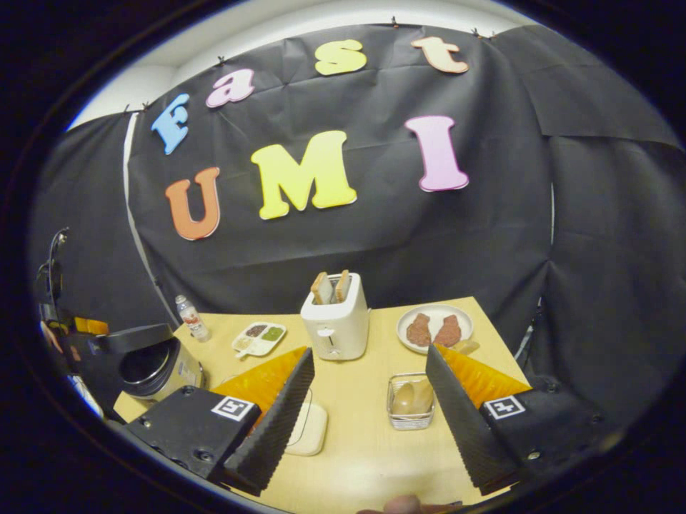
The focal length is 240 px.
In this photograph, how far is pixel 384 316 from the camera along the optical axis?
676 mm

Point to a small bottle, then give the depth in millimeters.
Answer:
(191, 318), 627 millimeters

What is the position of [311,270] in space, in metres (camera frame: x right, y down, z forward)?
(-0.118, 0.058, 0.843)

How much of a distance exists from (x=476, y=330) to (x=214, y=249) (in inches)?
39.06

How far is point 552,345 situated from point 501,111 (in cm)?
115.3

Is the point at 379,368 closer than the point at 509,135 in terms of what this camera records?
Yes

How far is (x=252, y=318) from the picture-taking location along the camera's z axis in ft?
2.62

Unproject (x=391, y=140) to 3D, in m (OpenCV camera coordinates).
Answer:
(0.159, -0.462, 0.690)

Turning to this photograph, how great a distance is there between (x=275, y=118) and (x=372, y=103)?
1.219ft

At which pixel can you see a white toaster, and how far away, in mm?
(336, 318), 470 mm

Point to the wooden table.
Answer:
[364,457]

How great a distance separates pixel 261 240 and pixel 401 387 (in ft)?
2.40

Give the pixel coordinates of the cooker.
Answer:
(153, 368)

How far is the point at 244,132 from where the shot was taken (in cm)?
73.0

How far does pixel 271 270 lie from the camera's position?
2.816 ft

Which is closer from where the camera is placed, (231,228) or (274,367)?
(274,367)

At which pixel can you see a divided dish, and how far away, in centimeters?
(259, 340), 63.3 centimeters

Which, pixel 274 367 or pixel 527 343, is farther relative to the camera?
pixel 527 343

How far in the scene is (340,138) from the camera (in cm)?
71.8

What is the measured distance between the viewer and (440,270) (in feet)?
2.56

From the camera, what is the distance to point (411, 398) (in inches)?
11.21

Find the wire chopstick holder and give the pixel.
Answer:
[410,421]

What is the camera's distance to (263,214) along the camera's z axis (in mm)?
817
